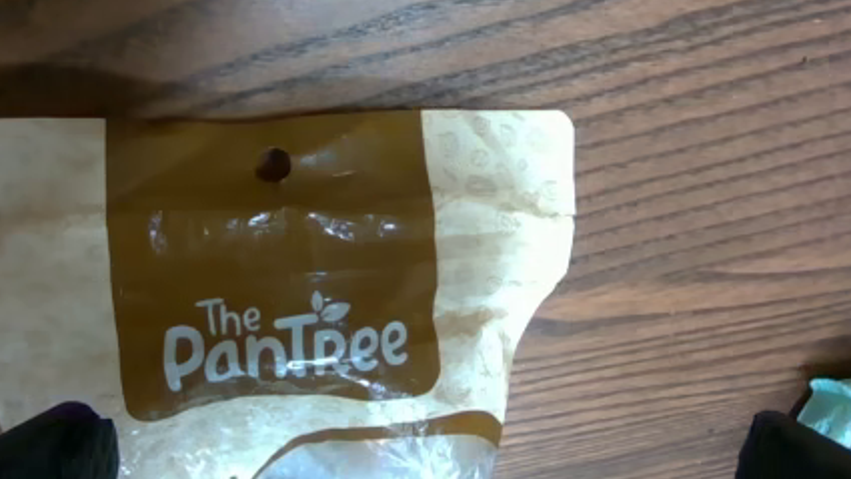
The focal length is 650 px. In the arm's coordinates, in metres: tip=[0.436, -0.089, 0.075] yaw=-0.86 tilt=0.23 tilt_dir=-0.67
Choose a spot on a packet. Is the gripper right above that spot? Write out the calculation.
Packet: at (267, 281)
Spot straight below the gripper: (356, 270)
Gap right in the picture ≈ -0.019 m
Gap up in the picture ≈ -0.001 m
Picture right, in the arm's axes = (cos(yaw), sin(yaw)) = (cos(-0.86), sin(-0.86)) = (0.652, -0.758)
Picture up, in the arm's axes = (-sin(yaw), cos(yaw)) = (0.758, 0.652)
Move = gap right · picture right + gap up · picture up = -0.019 · (0.652, -0.758) + (-0.001) · (0.758, 0.652) = (-0.013, 0.014) m
New position = tip + move = (0.436, -0.089) + (-0.013, 0.014) = (0.423, -0.075) m
Distance to move = √((-0.013)² + 0.014²) = 0.019 m
Lined up (within 0.02 m)? 0.019 < 0.02, so yes
